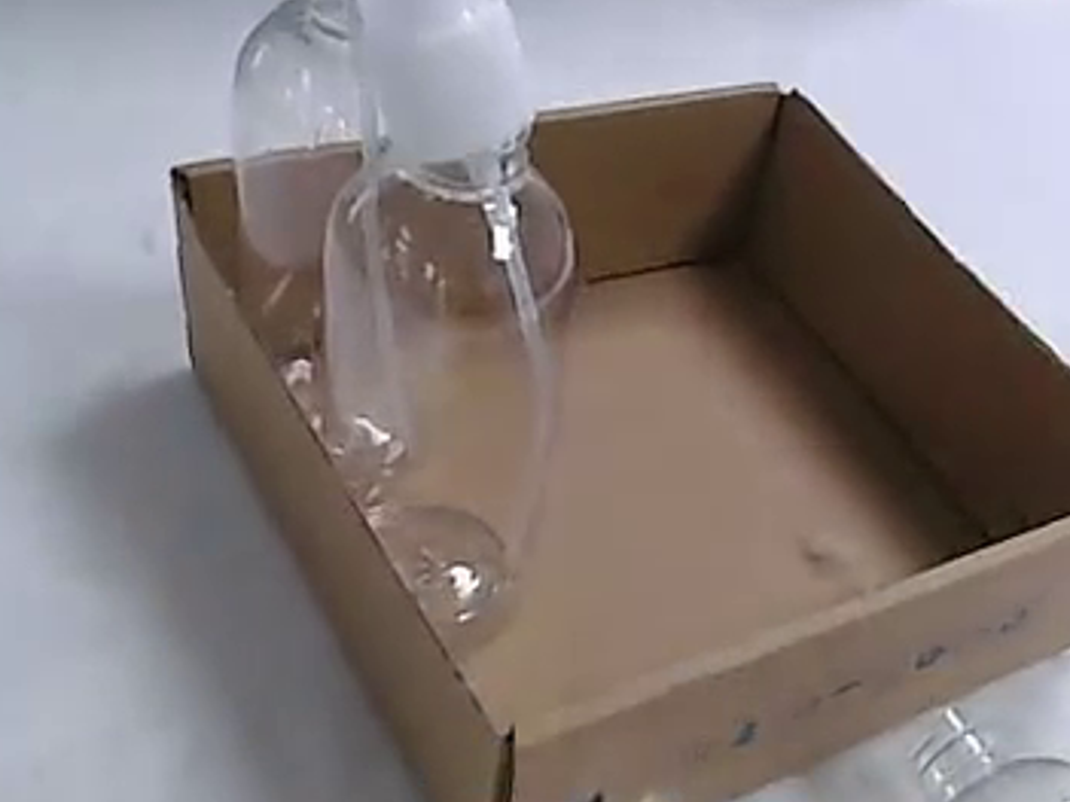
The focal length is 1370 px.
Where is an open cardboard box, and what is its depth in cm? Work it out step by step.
Position in the image: (1047, 465)
Edge pixels: (540, 119), (836, 752)
Span in the image = √((836 − 540)² + (752 − 119)²) = 699 px
Real span ≈ 16.9 cm
Depth = focal length × real span / span in the image = 1370 × 16.9 / 699 = 33.1 cm
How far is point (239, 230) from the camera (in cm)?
29.5
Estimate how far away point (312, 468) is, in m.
0.27
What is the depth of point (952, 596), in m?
0.27
